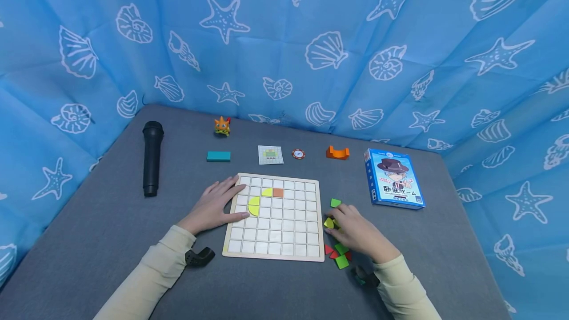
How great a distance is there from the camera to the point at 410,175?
1.965 feet

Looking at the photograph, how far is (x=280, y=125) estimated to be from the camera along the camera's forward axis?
0.71 metres

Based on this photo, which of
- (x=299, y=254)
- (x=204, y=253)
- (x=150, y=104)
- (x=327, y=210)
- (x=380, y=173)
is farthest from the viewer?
(x=150, y=104)

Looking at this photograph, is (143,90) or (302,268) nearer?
(302,268)

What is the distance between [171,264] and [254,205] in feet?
0.69

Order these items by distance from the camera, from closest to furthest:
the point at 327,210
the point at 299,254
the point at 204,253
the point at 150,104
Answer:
the point at 204,253 → the point at 299,254 → the point at 327,210 → the point at 150,104

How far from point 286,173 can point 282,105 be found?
9.28 inches

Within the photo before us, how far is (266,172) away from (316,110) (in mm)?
249

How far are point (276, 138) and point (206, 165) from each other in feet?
0.76

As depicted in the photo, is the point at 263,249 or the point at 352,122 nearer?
the point at 263,249

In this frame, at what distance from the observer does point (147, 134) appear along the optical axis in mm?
568

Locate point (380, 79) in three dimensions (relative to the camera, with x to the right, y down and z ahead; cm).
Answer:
(24.6, -21.8, 52.1)

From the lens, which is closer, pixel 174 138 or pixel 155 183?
pixel 155 183

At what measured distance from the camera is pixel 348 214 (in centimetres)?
46.5

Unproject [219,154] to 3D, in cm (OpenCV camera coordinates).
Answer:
(-16.8, -1.4, 58.3)

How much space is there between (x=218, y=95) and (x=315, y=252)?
53.2cm

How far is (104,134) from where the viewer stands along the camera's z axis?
1.802 ft

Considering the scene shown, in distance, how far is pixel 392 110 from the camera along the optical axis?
0.61 meters

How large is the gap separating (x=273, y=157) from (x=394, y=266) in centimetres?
39.5

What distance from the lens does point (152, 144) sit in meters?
0.56

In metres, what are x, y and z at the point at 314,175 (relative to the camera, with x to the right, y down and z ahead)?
(0.096, 0.052, 0.599)

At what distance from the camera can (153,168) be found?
52.9 cm

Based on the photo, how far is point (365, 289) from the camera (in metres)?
0.44
